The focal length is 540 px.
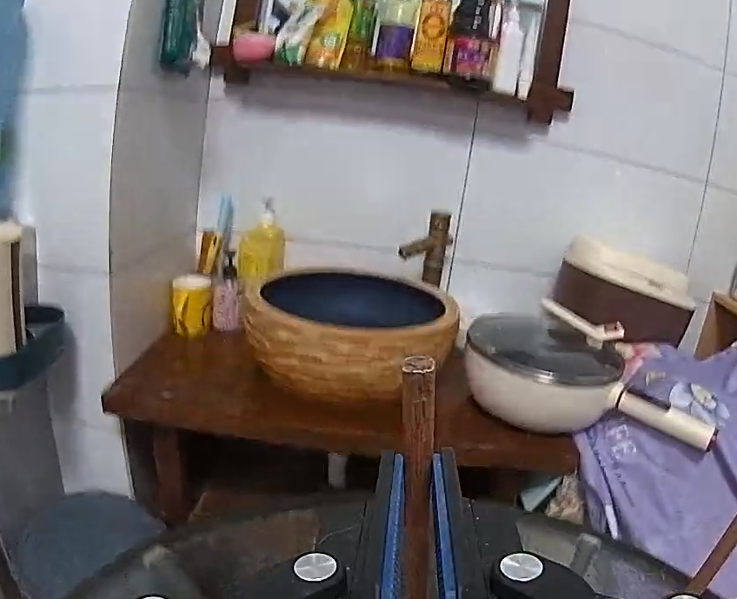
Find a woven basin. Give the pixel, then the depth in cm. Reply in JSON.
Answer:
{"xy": [352, 342], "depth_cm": 78.5}

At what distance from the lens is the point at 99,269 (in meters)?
0.81

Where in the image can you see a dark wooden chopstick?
[417,525]

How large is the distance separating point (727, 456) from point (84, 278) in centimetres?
110.0

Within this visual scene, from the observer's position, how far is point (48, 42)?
69.5 cm

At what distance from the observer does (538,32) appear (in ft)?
3.33

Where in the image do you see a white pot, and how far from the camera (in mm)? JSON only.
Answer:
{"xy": [543, 377], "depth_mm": 773}

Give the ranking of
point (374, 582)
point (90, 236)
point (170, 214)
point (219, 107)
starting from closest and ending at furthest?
point (374, 582) → point (90, 236) → point (170, 214) → point (219, 107)

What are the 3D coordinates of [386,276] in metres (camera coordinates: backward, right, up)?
(-1.107, 0.037, 0.049)

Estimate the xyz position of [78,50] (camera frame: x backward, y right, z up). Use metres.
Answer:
(-0.701, -0.474, 0.401)

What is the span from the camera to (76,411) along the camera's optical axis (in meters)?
0.89

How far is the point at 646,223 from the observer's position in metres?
1.14

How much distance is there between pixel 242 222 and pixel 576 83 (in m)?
0.81

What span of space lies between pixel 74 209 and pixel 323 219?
0.55 m

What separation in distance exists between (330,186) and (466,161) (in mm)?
300

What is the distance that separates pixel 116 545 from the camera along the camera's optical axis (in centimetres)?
78.5

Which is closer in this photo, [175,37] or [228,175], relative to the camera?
[175,37]

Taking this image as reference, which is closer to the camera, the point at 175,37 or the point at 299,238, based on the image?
the point at 175,37

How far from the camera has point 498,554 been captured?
7.8 centimetres

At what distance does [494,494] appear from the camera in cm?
83.5
